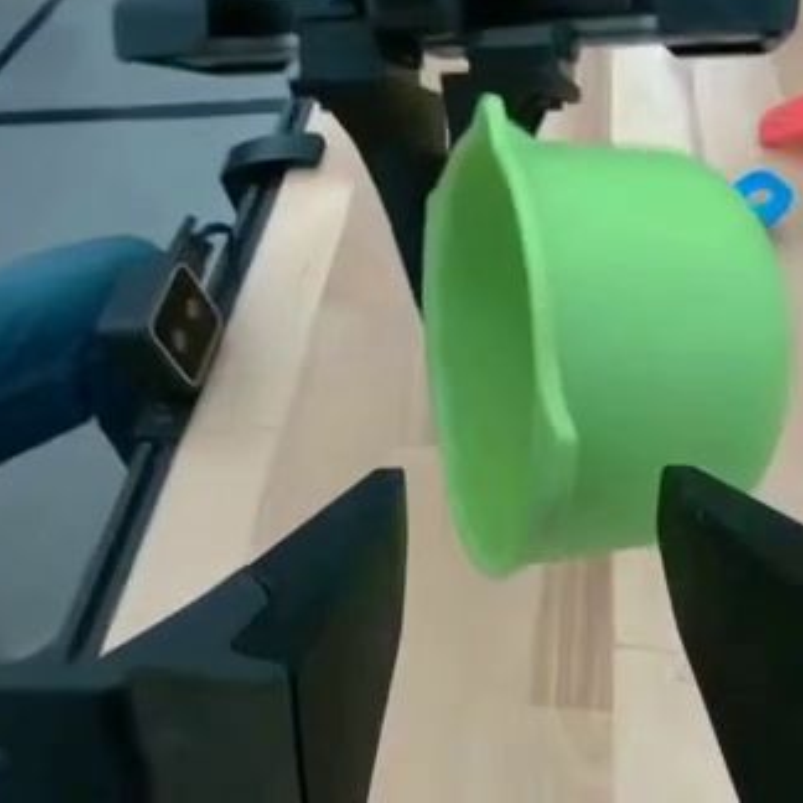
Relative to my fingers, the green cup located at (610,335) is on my right.
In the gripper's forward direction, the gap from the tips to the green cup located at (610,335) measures one inch.
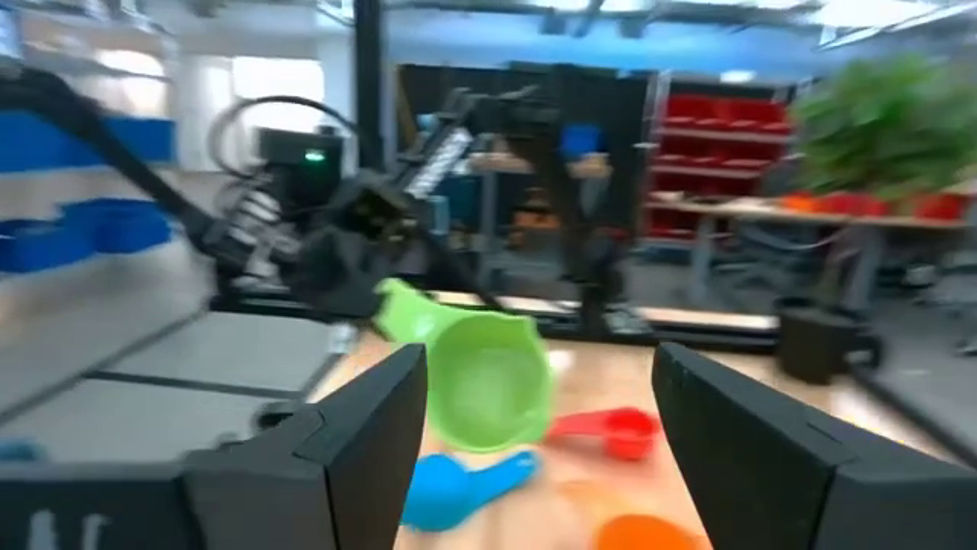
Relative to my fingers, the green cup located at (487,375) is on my left.
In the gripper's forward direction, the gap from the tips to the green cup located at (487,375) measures six inches.
